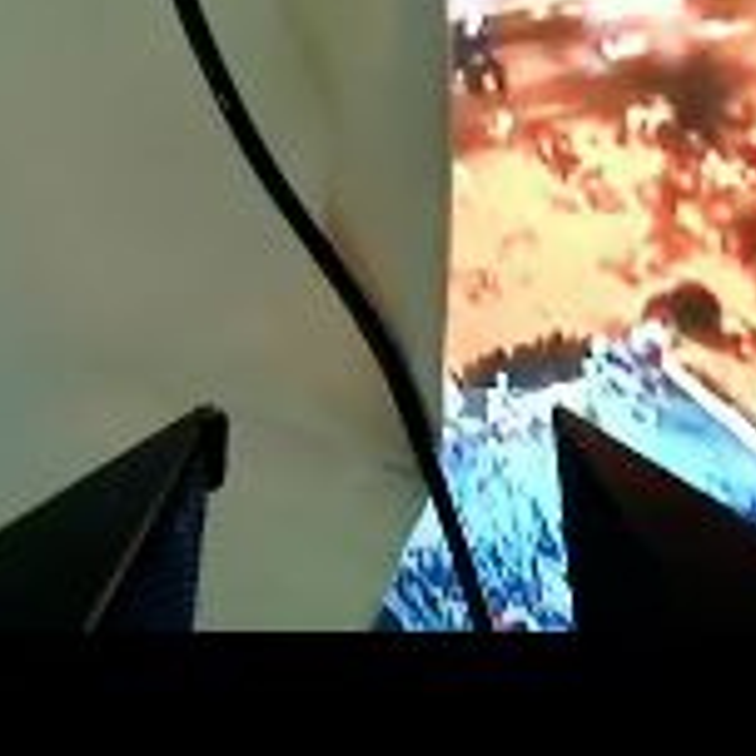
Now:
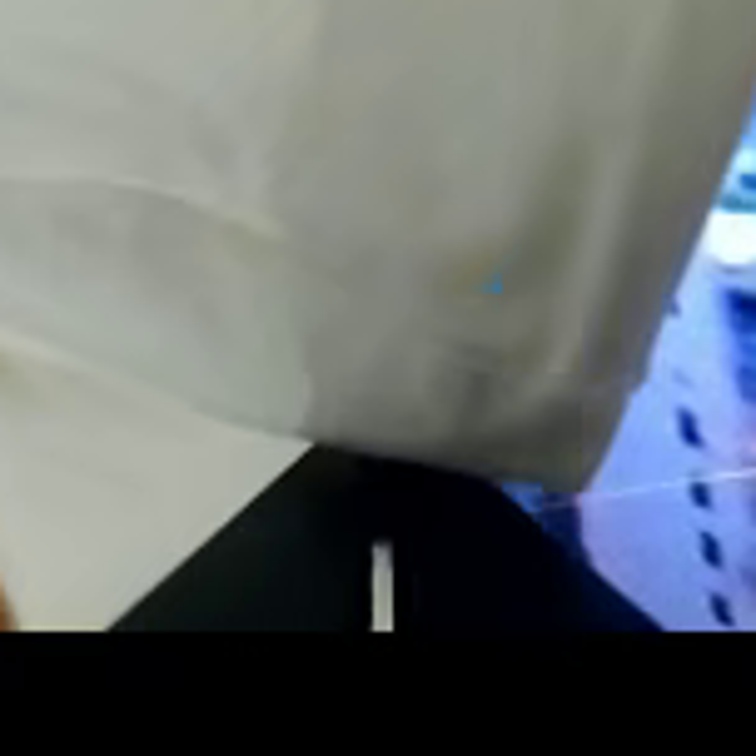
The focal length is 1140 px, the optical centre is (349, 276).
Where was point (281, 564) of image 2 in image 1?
on the gripper
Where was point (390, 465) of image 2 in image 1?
on the gripper
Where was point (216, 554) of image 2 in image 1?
on the gripper
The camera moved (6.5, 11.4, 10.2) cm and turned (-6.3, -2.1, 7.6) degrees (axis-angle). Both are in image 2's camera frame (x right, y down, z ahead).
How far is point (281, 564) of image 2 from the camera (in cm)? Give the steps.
Match in image 1: it moves with the camera, so can't triangulate
Depth by eye ≈ 13.6 cm
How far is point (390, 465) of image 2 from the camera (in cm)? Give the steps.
Match in image 1: it moves with the camera, so can't triangulate
Depth by eye ≈ 16.9 cm
